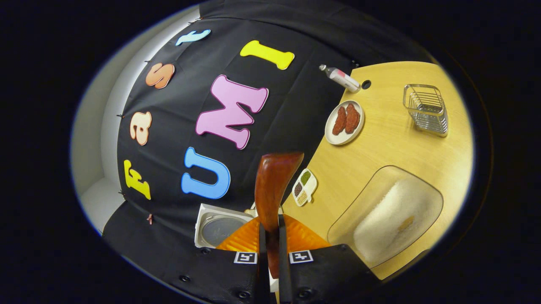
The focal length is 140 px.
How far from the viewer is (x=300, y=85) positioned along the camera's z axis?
0.619 metres

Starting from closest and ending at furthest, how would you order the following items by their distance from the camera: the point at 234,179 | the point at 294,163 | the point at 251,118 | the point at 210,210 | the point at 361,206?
the point at 294,163
the point at 361,206
the point at 210,210
the point at 251,118
the point at 234,179

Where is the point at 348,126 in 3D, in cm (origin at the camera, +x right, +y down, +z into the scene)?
(28.3, -12.1, 42.7)

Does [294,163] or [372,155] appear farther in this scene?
[372,155]

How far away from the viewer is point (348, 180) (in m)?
0.376

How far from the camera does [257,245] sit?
0.237ft

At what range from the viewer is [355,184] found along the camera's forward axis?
340 mm

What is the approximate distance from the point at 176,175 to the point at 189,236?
1.862ft

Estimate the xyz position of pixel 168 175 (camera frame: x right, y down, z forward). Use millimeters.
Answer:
(-674, 147, 683)

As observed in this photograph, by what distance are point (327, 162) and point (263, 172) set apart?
1.612ft

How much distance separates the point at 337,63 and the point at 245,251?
97.9cm

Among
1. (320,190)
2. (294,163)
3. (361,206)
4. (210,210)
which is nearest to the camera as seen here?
(294,163)

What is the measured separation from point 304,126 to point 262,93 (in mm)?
295

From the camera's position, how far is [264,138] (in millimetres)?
699

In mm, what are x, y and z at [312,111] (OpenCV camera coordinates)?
(224, -266, 673)

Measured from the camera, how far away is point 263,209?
0.090 metres

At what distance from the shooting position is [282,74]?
0.593 m

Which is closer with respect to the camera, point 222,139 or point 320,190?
point 320,190

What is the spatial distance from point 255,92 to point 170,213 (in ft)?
3.514

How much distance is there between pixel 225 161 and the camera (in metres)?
0.719

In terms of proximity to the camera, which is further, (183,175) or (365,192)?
(183,175)

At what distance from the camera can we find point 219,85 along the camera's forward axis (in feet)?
1.911

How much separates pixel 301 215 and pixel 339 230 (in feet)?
0.768
